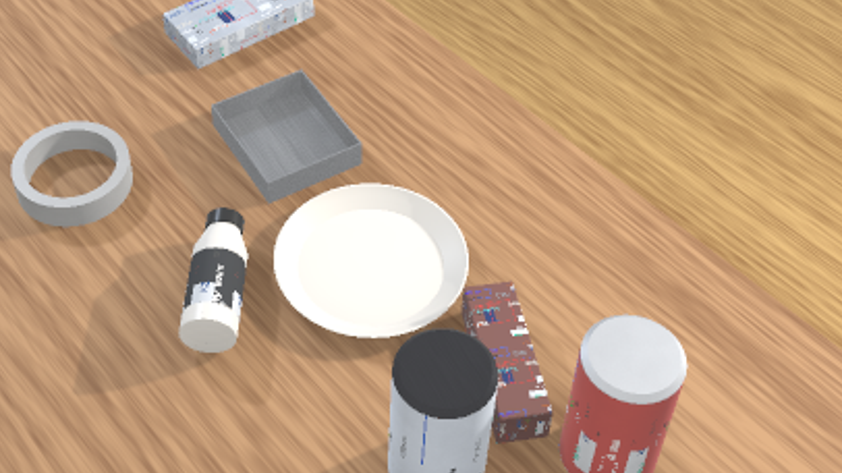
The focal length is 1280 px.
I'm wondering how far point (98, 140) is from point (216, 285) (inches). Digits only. 8.2
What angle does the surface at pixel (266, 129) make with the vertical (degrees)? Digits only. 90
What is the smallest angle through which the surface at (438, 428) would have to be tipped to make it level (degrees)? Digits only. 89
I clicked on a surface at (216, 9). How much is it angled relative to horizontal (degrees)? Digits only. 0
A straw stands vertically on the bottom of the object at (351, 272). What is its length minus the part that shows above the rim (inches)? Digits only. 0.4
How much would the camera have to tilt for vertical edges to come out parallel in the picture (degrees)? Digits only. 51
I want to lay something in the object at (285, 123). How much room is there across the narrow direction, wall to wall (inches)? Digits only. 3.4
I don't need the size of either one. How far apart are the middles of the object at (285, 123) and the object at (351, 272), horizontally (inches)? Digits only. 5.9
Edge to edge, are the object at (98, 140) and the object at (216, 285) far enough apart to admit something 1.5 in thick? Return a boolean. true
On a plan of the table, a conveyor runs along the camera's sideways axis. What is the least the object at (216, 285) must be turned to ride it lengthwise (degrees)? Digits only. 89
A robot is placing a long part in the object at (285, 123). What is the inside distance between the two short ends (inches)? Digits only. 4.0
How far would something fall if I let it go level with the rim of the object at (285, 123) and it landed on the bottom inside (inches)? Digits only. 0.9
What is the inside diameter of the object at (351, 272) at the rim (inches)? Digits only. 5.8
